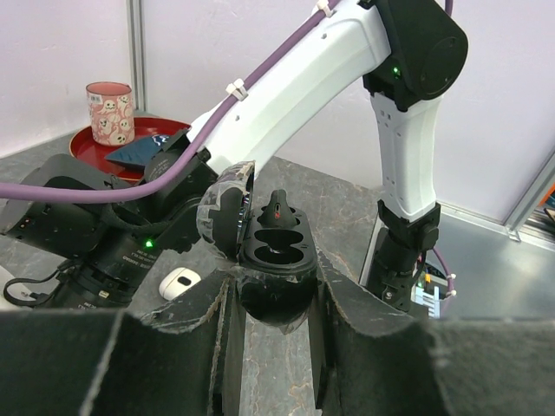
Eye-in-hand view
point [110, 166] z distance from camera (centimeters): 67.7
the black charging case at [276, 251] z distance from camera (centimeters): 11.3
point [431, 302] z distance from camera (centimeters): 54.0
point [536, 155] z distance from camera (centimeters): 69.1
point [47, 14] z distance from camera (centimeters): 67.0
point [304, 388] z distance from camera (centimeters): 39.1
